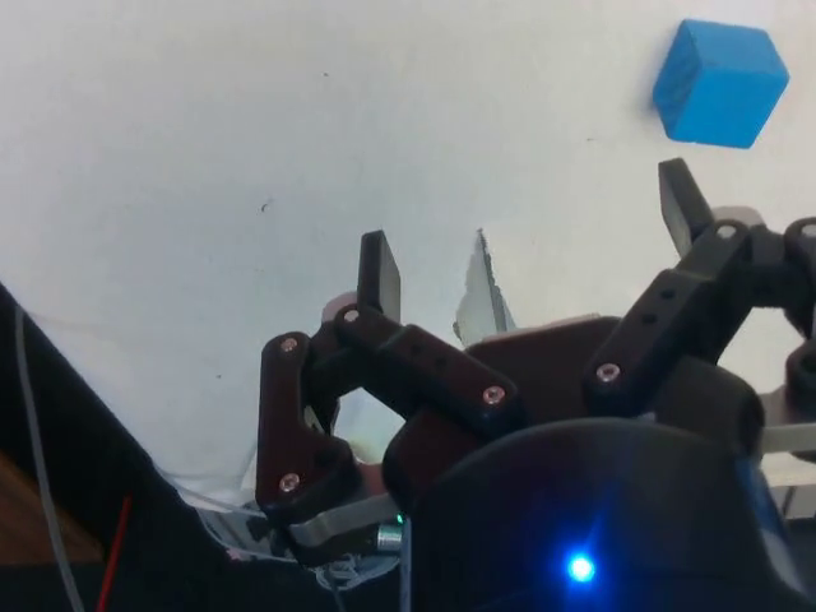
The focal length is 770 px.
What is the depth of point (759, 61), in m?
0.41
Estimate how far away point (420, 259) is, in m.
0.58
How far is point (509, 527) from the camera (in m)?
0.11
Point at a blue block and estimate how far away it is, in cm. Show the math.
Position in the image: (723, 77)
Opposite edges: (659, 76), (780, 93)
Size in pixels = √((780 - 659)² + (93 - 76)²) = 122 px
Actual size ≈ 6.9 cm
Distance = focal length · actual size / size in pixels = 770 · 6.9 / 122 = 43.5 cm
